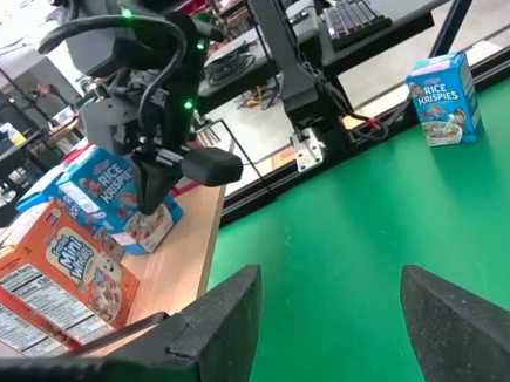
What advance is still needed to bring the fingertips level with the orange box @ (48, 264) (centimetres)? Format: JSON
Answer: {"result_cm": 18.3}
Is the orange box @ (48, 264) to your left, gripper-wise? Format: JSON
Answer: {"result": true}
